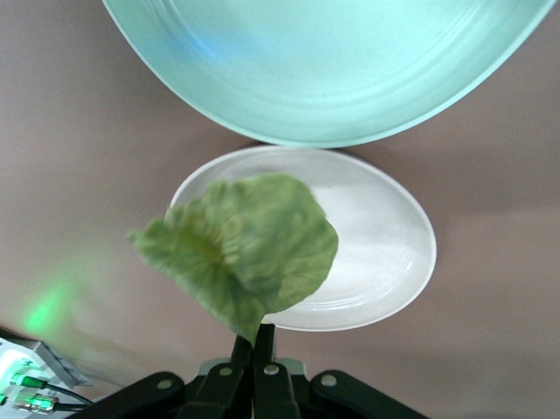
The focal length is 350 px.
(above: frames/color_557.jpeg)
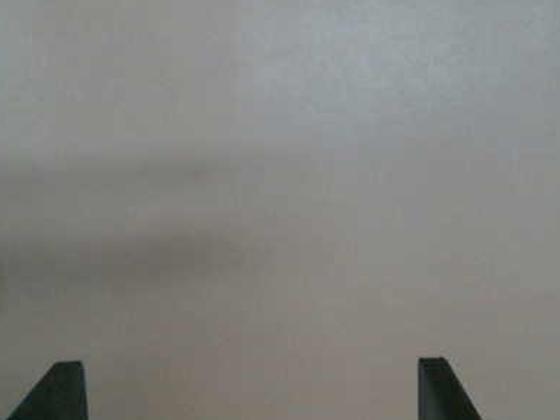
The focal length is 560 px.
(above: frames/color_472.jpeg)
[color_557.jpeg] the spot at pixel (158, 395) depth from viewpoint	10.2 centimeters
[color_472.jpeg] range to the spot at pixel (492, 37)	57.1 centimeters
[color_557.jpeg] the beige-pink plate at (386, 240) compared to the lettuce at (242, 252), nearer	The lettuce
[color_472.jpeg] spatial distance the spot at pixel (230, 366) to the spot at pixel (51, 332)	20.1 centimeters
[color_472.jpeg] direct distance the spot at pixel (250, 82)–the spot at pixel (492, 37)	25.8 centimeters
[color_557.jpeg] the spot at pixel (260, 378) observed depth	11.1 centimeters
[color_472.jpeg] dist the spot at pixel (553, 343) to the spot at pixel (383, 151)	29.5 centimeters
